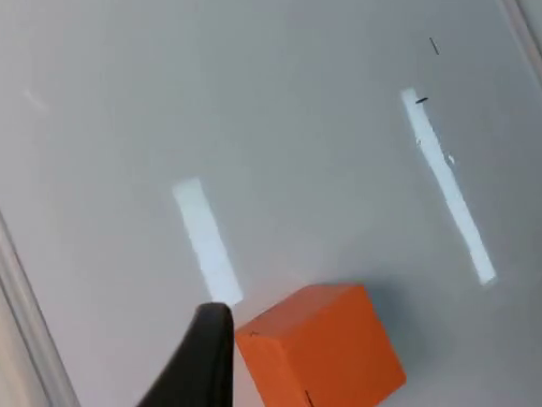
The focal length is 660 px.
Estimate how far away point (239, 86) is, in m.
0.356
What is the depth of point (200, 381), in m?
0.083
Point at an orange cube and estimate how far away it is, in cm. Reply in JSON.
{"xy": [317, 350], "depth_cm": 28.0}
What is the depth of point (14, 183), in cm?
29.7
